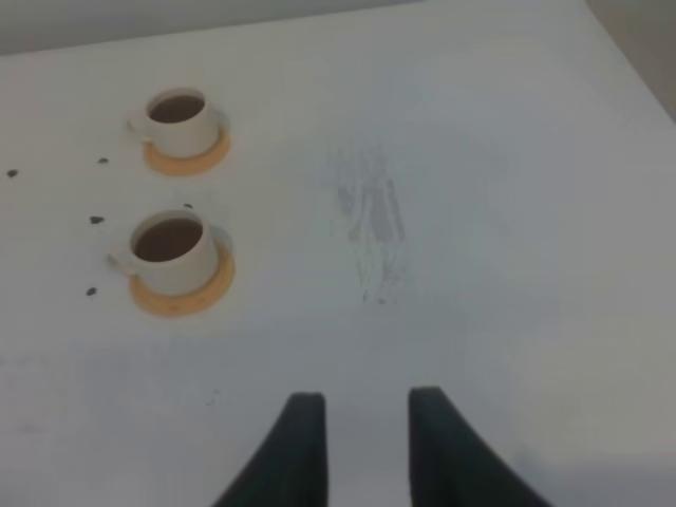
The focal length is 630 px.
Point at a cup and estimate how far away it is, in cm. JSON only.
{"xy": [180, 120], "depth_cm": 51.8}
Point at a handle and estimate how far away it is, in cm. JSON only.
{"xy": [137, 126], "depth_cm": 51.2}
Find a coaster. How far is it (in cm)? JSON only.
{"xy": [195, 301], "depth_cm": 42.2}
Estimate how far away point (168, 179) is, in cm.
51.3
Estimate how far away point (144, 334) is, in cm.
41.4
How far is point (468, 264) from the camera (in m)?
0.429
